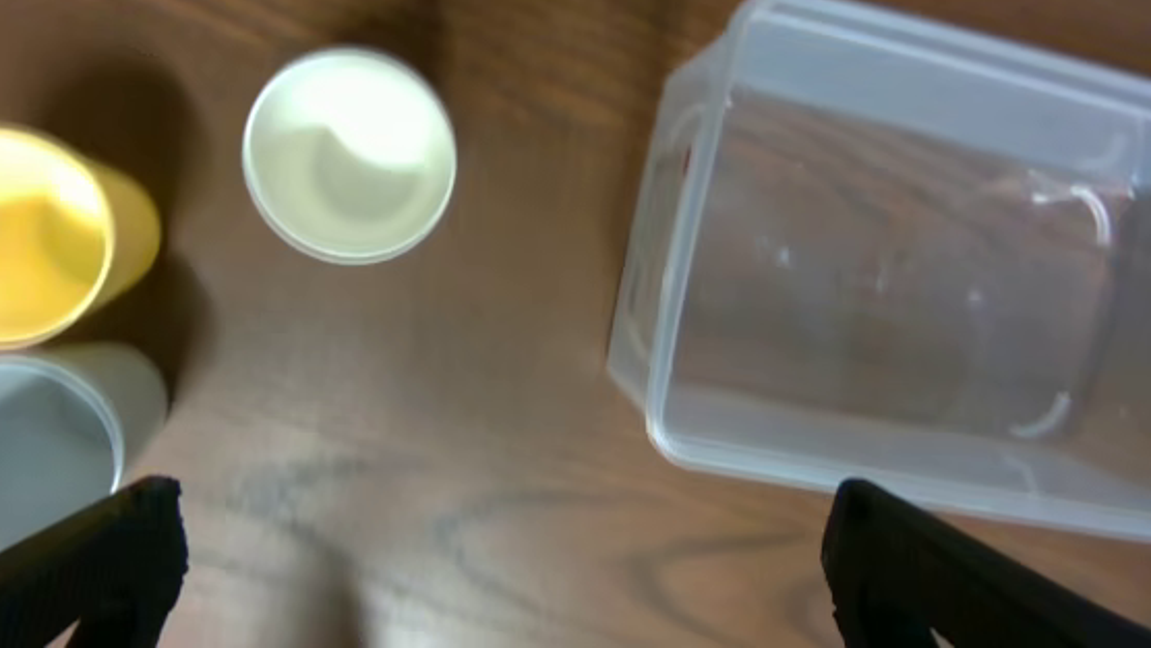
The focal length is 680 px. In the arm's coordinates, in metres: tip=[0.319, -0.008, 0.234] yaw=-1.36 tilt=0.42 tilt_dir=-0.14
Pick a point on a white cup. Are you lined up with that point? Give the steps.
White cup: at (23, 431)
Going straight down, the gripper lands at: (419, 313)
Error right in the image ≈ -0.182 m
Error up in the image ≈ -0.052 m
Image right, in the arm's axes = (cos(yaw), sin(yaw)) = (cos(-1.36), sin(-1.36)) = (0.209, -0.978)
Image up, in the arm's axes = (-sin(yaw), cos(yaw)) = (0.978, 0.209)
Move = error right × image right + error up × image up = -0.182 × (0.209, -0.978) + (-0.052) × (0.978, 0.209) = (-0.089, 0.167) m
Target = tip + move = (0.319, -0.008) + (-0.089, 0.167) = (0.230, 0.159) m
Distance to move = √((-0.089)² + 0.167²) = 0.189 m
Lined up (within 0.02 m)? 0.189 ≥ 0.02, so no
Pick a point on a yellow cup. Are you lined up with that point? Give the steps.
Yellow cup: at (15, 226)
Going straight down, the gripper lands at: (419, 313)
Error right in the image ≈ -0.180 m
Error up in the image ≈ 0.043 m
Image right, in the arm's axes = (cos(yaw), sin(yaw)) = (cos(-1.36), sin(-1.36)) = (0.209, -0.978)
Image up, in the arm's axes = (-sin(yaw), cos(yaw)) = (0.978, 0.209)
Move = error right × image right + error up × image up = -0.180 × (0.209, -0.978) + 0.043 × (0.978, 0.209) = (0.004, 0.185) m
Target = tip + move = (0.319, -0.008) + (0.004, 0.185) = (0.323, 0.177) m
Distance to move = √(0.004² + 0.185²) = 0.185 m
Lined up (within 0.02 m)? 0.185 ≥ 0.02, so no
